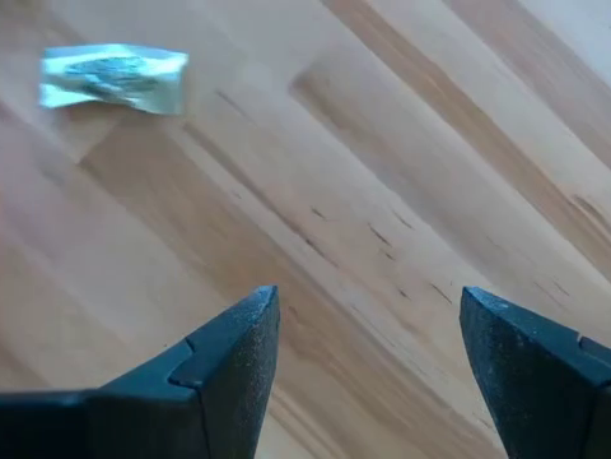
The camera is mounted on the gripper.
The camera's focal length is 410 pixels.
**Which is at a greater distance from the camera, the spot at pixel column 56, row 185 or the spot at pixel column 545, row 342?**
the spot at pixel column 56, row 185

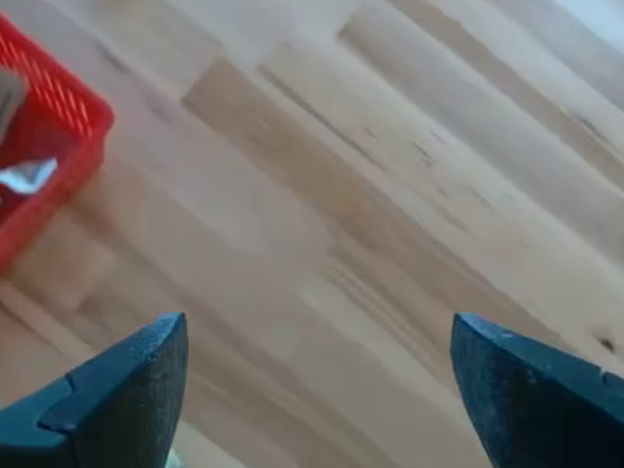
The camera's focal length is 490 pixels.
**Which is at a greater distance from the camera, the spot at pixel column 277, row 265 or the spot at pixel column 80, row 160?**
the spot at pixel column 277, row 265

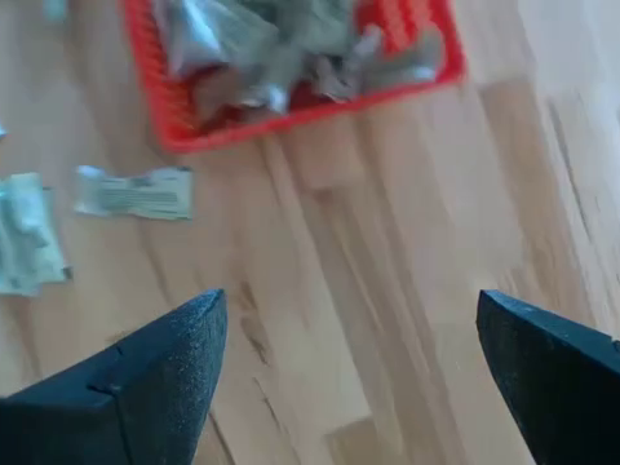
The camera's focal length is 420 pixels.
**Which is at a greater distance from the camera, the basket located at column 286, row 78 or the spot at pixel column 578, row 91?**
the spot at pixel column 578, row 91

